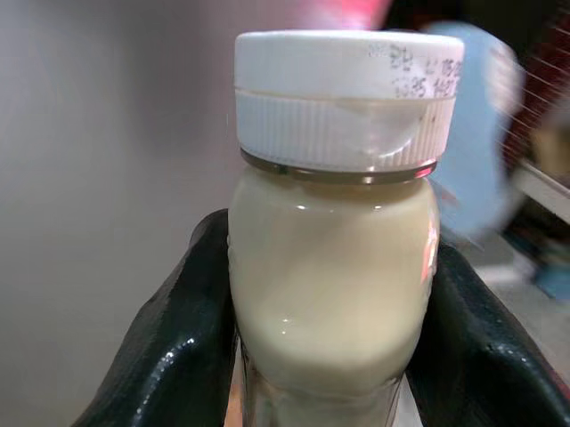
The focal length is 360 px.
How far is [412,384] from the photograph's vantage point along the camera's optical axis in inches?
2.87

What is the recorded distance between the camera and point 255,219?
0.201 feet

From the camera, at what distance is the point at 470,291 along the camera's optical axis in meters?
0.063

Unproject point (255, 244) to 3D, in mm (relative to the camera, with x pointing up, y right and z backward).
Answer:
(-6, -5, -61)

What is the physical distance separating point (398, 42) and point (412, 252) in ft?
0.109

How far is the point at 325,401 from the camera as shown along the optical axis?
0.063 m

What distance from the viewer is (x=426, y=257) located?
0.064 metres

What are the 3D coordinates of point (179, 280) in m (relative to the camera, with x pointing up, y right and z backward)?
(-0.012, -0.019, -0.064)

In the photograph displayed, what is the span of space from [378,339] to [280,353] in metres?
0.016

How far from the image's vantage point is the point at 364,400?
0.211 feet

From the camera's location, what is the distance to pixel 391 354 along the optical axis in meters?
0.061

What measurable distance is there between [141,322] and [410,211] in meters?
0.048

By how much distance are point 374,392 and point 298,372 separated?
0.015m

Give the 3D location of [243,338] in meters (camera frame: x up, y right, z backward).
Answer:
(-0.023, -0.008, -0.066)

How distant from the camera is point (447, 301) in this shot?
6.2 centimetres

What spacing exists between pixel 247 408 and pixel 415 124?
6.7 cm

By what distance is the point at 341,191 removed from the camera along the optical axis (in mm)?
57

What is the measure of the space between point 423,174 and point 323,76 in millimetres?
25
